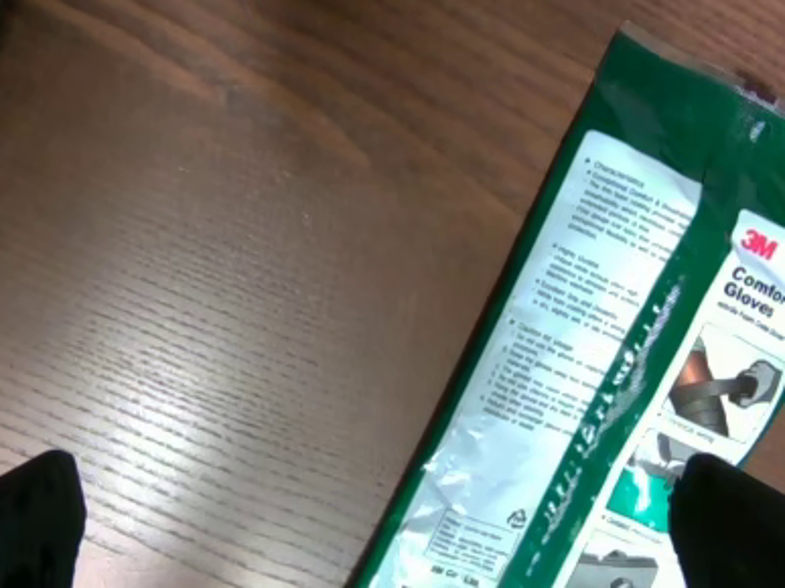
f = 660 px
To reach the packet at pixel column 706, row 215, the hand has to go right.
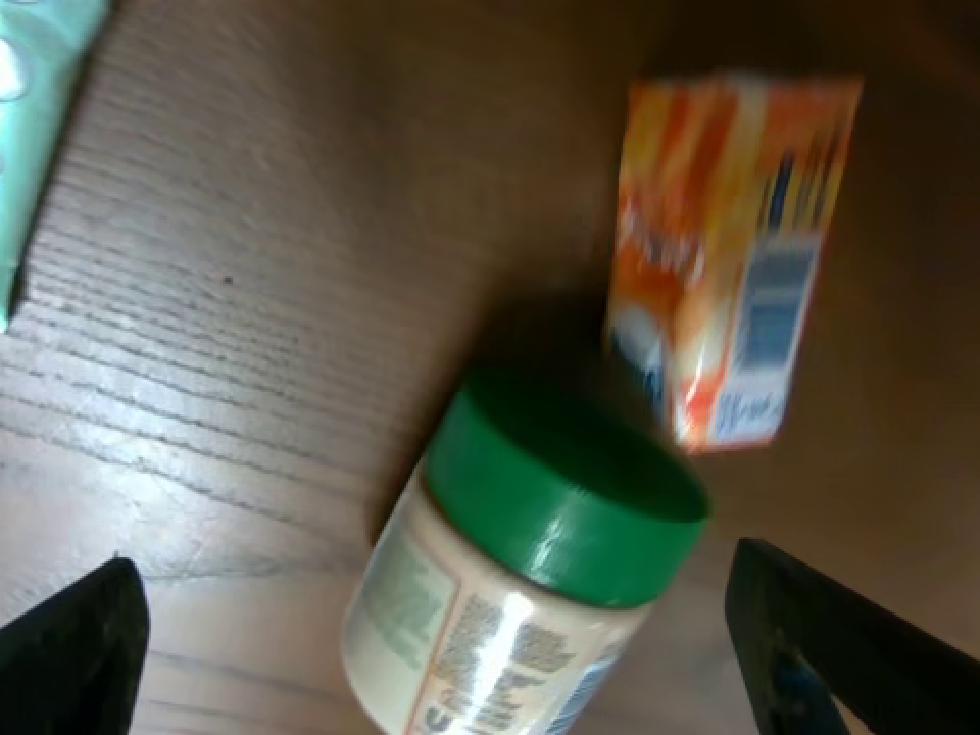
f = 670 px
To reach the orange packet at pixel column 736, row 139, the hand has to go right.
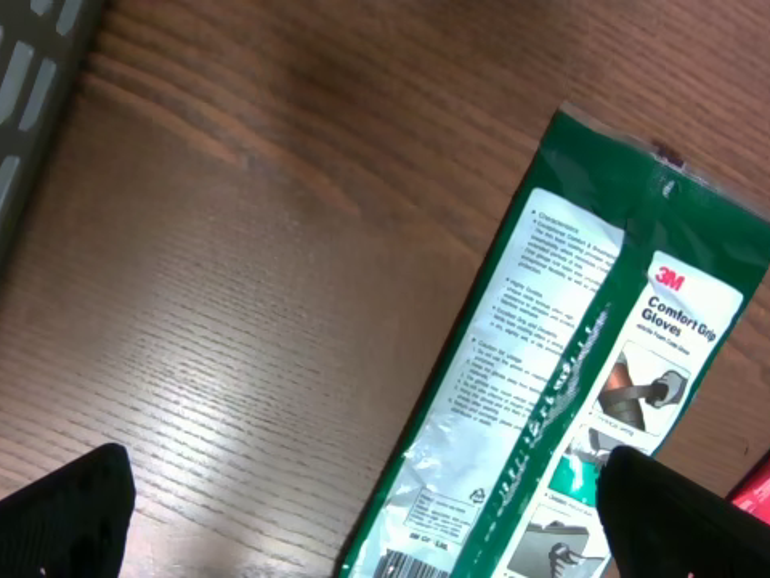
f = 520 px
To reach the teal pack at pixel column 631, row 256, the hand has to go right.
